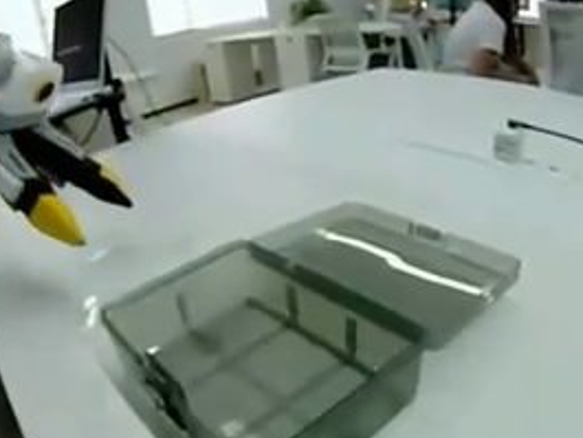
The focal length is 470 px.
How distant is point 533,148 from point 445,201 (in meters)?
0.246

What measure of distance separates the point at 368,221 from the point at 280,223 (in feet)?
0.357

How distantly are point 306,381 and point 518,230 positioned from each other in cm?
26.1

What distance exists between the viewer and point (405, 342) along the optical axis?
0.767 ft

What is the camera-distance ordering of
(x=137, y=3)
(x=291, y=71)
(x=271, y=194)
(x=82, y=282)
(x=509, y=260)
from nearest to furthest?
(x=509, y=260), (x=82, y=282), (x=271, y=194), (x=291, y=71), (x=137, y=3)

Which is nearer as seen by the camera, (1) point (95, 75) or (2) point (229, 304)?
(2) point (229, 304)

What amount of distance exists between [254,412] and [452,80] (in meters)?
1.107

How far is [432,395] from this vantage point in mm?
241

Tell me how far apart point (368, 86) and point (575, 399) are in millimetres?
987

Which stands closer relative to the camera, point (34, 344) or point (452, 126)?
point (34, 344)

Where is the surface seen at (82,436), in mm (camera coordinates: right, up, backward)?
(-123, -126, -232)

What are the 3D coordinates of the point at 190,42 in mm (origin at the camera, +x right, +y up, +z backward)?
(-1153, 2125, -5184)

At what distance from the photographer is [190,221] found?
0.494 metres

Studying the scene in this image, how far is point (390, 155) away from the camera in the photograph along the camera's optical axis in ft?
2.019

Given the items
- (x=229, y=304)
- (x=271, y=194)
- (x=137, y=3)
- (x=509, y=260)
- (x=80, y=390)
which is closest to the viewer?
(x=80, y=390)

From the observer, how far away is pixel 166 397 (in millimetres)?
213

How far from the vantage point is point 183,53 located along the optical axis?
5.177 metres

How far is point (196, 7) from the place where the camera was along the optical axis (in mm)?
5117

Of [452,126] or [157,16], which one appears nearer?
[452,126]

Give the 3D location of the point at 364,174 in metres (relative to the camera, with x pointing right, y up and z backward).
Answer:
(0.087, 0.054, -0.555)

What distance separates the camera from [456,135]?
0.680 metres

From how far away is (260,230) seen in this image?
1.481ft

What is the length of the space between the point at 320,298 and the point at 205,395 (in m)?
0.092
